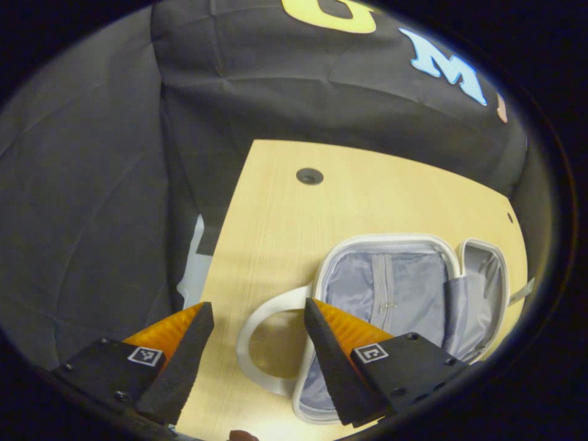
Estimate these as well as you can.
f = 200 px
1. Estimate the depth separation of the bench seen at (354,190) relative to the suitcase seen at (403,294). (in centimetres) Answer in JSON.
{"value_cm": 22.3}
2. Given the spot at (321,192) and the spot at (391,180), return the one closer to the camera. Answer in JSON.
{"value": "spot at (321,192)"}
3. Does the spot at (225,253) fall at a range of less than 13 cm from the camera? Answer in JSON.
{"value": false}
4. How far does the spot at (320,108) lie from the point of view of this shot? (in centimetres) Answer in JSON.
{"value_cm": 61.7}
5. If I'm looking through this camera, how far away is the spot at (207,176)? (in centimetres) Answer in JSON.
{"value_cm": 97.3}
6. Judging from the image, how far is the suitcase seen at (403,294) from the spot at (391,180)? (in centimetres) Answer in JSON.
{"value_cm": 39.7}
